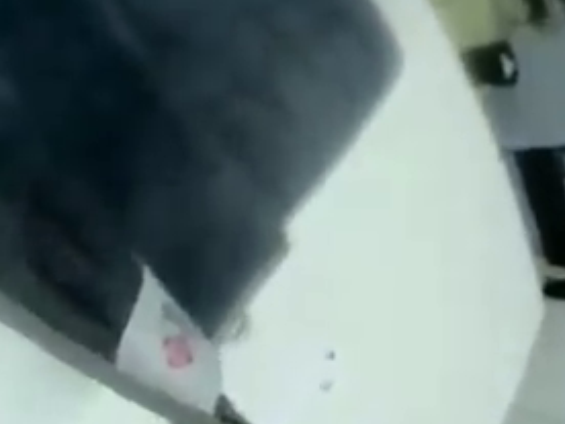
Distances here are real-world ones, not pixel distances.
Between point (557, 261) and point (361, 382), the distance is 98.1 in.
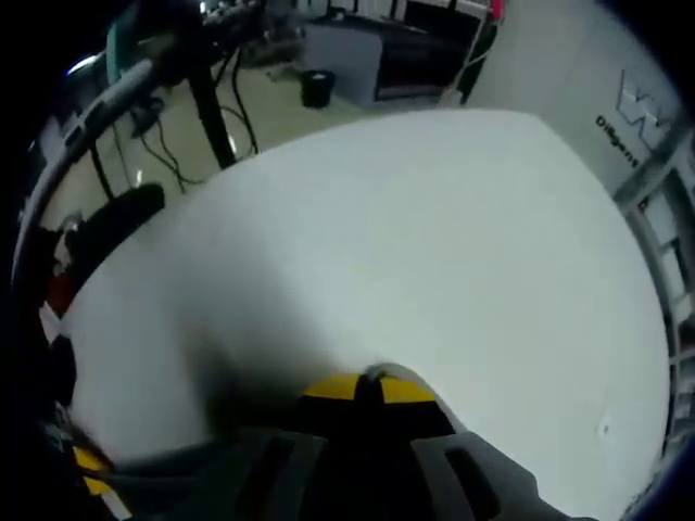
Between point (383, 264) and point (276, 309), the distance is 3.0 in.
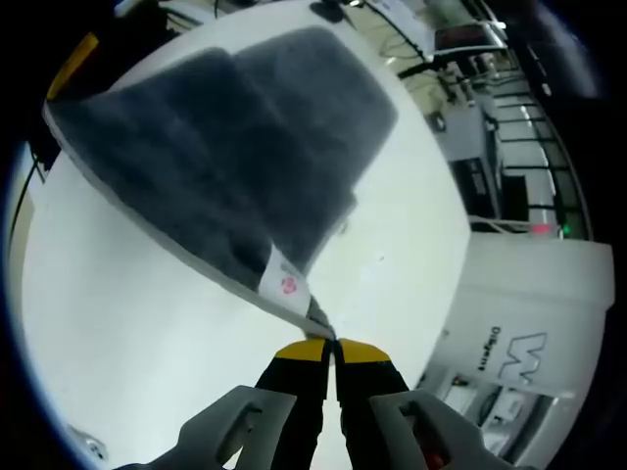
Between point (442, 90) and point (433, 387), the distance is 170.9 in.
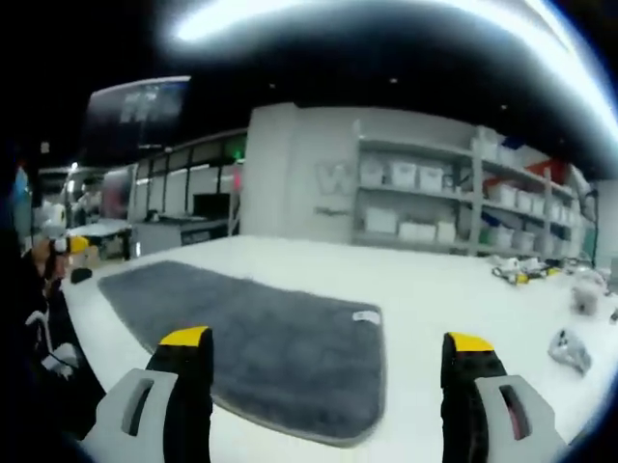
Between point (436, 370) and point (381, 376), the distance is 3.3 in.
